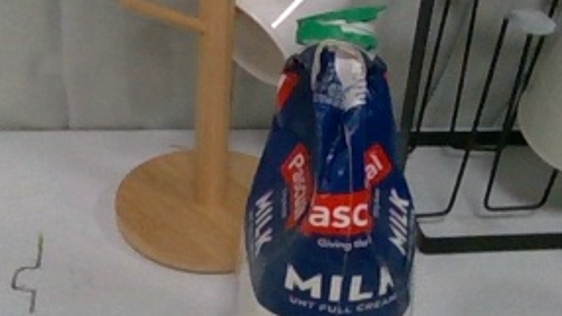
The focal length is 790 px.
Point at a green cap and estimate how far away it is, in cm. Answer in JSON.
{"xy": [352, 24], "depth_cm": 28.9}
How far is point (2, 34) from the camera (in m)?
0.558
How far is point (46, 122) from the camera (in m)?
0.614
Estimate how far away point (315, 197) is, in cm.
27.3
